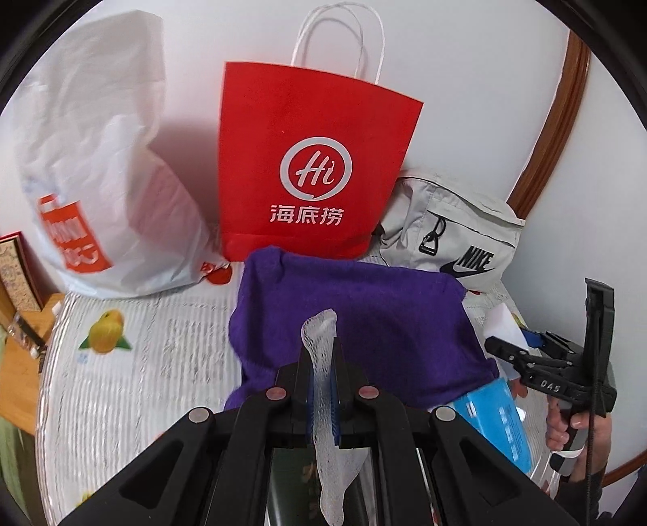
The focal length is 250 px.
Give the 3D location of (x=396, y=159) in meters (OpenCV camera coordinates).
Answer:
(0.097, -0.153, 0.277)

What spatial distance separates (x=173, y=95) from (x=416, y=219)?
1.367 feet

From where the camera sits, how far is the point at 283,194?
0.286 metres

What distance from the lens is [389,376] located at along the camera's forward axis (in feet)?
0.933

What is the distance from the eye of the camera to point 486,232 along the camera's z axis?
37.1 cm

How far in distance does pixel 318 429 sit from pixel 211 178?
0.378 metres

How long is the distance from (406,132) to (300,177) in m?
0.142

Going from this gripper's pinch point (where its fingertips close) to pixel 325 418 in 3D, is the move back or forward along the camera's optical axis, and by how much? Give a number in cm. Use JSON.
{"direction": "back", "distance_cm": 2.8}

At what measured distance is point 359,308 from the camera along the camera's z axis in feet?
1.138

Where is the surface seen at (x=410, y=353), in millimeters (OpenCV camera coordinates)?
(124, 98, 313)

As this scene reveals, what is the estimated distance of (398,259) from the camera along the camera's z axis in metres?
0.400

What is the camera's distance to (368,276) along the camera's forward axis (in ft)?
1.205

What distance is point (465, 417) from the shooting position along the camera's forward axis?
22.6cm

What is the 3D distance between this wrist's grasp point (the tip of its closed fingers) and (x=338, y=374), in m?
0.046

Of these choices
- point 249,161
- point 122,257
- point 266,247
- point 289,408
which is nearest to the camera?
point 289,408

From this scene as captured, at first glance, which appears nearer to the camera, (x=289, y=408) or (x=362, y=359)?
(x=289, y=408)

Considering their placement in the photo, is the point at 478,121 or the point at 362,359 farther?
the point at 478,121

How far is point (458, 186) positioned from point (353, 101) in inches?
8.94

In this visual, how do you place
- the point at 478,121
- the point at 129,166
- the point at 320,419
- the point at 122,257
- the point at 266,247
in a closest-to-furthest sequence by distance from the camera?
the point at 320,419 < the point at 129,166 < the point at 122,257 < the point at 266,247 < the point at 478,121

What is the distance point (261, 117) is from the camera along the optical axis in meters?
0.208

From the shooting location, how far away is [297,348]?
0.283m

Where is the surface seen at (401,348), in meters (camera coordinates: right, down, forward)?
(0.111, 0.092, 0.315)

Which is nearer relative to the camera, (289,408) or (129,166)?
(289,408)

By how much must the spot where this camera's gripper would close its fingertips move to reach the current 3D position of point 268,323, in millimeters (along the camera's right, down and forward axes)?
(-62, 17, 167)

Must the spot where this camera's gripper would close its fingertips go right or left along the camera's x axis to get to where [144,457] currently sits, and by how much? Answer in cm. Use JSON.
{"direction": "left", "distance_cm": 4.5}

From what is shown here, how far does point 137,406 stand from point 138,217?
195 mm
